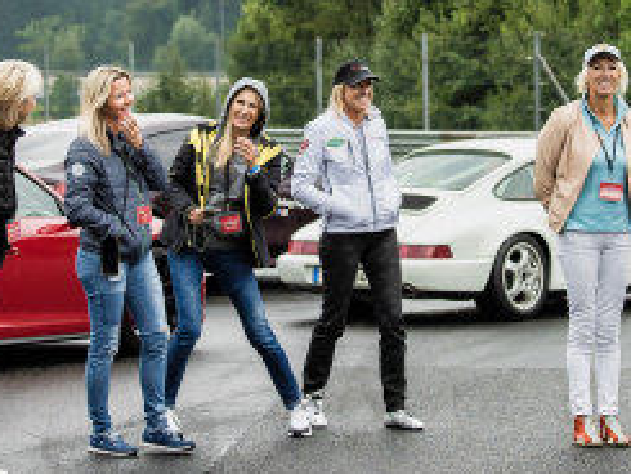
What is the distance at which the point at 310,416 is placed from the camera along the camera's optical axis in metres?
8.98

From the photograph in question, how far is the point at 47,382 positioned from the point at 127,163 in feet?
8.88

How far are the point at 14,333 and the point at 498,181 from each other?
445 cm

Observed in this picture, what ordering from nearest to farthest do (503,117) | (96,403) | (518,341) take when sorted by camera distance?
(96,403) < (518,341) < (503,117)

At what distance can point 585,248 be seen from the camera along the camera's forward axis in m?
8.61

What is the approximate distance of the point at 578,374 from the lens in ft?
28.1

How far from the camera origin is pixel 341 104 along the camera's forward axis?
9.04m

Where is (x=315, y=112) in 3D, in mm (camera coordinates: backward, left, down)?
(-35484, -2, -2448)

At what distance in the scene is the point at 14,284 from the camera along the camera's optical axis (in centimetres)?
1101

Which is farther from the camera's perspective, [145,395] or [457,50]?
[457,50]

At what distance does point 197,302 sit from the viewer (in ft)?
28.9

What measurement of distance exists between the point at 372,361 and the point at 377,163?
2.74 meters

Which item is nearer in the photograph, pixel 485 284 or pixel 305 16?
pixel 485 284

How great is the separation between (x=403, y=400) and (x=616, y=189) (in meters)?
1.49

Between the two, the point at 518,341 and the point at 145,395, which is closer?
the point at 145,395

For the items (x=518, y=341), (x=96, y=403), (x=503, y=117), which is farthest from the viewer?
(x=503, y=117)

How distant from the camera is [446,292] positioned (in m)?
13.5

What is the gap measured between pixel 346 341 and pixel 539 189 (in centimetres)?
404

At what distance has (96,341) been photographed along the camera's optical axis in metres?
8.34

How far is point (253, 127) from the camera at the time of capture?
354 inches

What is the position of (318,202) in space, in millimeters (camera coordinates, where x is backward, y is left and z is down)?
(-8921, -13, -171)

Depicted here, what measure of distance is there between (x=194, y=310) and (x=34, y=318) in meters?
2.67

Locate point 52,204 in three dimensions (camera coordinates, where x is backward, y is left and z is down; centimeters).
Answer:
(-1144, 165, -20)
